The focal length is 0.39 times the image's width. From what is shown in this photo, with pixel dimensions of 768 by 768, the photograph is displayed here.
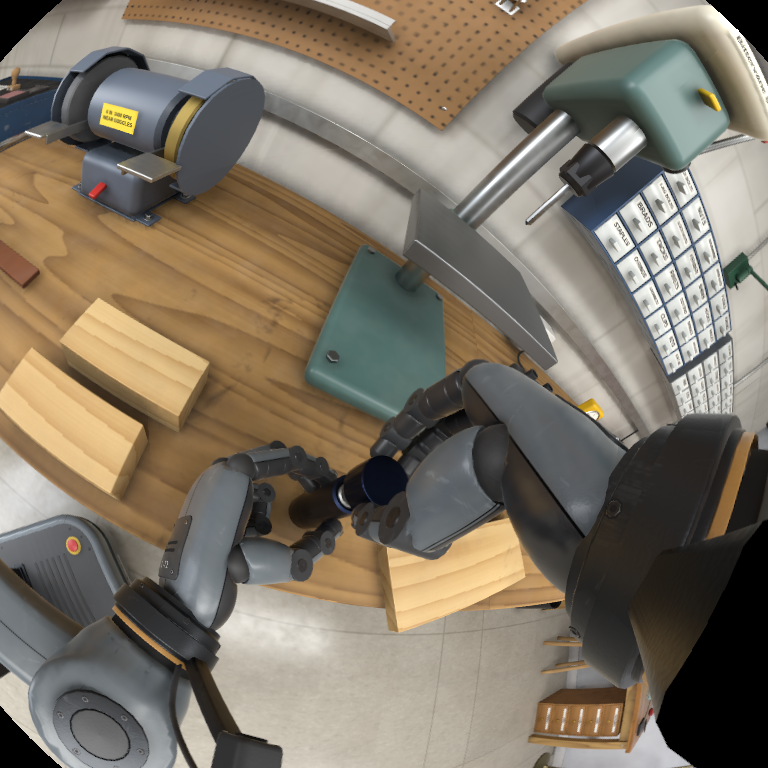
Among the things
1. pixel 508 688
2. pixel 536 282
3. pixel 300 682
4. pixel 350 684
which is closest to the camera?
pixel 536 282

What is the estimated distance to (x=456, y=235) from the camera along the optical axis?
0.279m

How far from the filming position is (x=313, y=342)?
14.49 inches

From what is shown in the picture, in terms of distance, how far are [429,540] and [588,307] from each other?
32.81 inches

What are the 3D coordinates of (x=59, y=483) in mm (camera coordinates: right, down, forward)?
(-259, 79, 130)

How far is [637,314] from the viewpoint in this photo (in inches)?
21.64

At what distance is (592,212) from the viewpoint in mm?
404

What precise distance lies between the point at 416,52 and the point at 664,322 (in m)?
0.769

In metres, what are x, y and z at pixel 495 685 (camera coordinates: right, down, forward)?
(0.634, 1.714, 1.013)

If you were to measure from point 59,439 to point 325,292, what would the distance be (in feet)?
1.255

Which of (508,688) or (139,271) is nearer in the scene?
(139,271)

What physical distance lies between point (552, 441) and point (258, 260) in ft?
1.412

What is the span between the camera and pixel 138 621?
72 mm

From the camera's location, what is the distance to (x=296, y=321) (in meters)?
0.368

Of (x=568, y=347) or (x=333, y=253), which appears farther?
(x=568, y=347)

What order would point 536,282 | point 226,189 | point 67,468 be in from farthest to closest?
1. point 536,282
2. point 226,189
3. point 67,468

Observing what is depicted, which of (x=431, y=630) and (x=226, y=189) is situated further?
(x=431, y=630)

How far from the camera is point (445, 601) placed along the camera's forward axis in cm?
26.4

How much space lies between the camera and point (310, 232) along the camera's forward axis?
1.611ft

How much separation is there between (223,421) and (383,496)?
0.177m

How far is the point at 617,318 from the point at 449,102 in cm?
70.8

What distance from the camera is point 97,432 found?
0.147 meters

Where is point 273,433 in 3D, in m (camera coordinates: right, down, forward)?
(-0.108, 0.048, 0.279)
